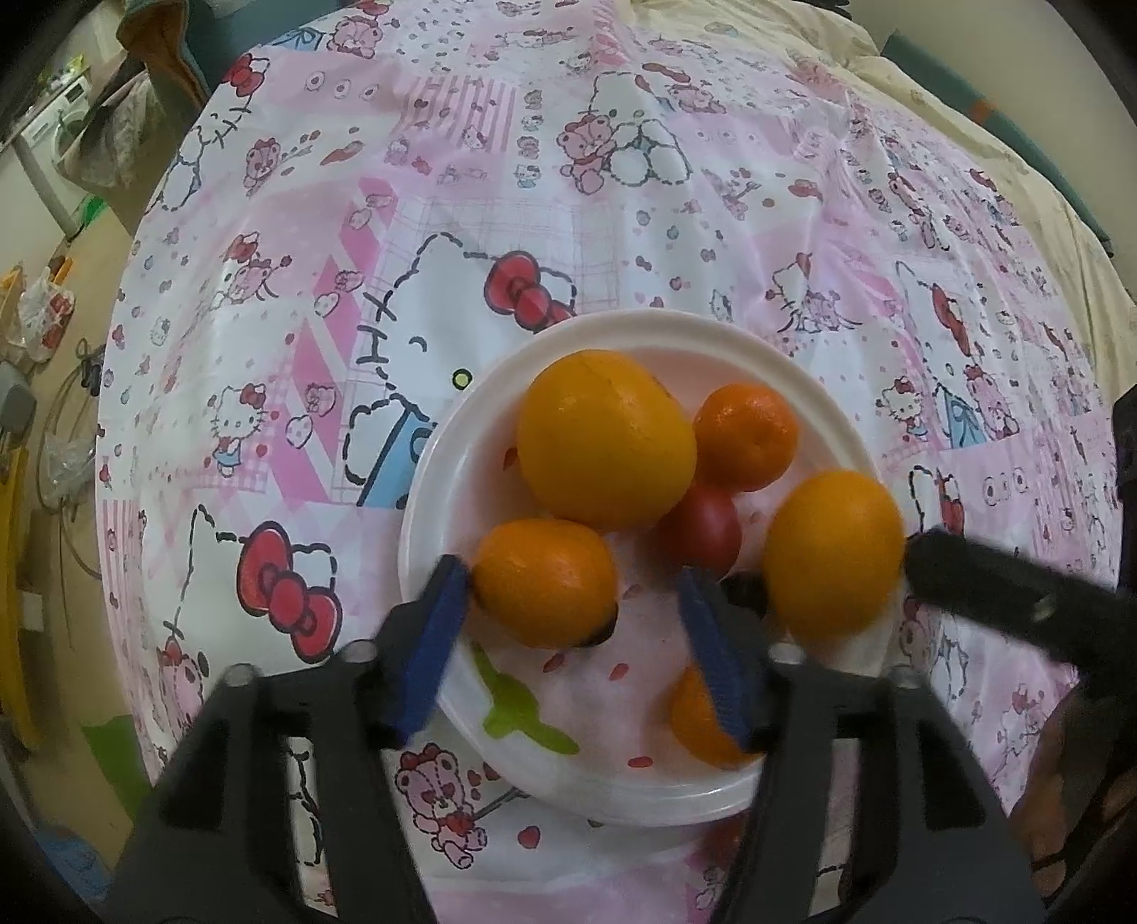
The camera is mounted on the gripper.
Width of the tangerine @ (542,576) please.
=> 42 millimetres
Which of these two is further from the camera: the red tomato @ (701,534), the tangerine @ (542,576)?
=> The red tomato, by depth.
